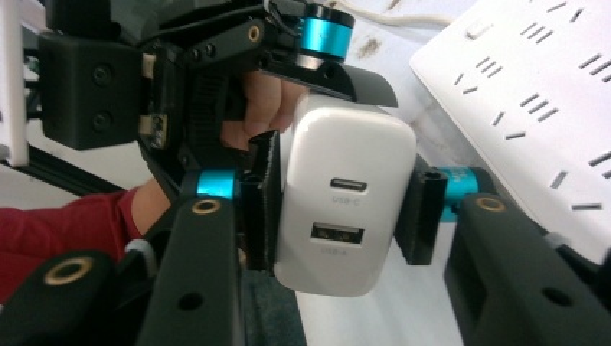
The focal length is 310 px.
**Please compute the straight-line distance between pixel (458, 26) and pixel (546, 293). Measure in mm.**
200

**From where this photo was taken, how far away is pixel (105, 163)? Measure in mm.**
1503

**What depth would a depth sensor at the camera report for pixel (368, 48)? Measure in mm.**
338

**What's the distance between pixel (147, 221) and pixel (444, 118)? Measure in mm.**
349

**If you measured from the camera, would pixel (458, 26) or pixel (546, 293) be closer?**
pixel (546, 293)

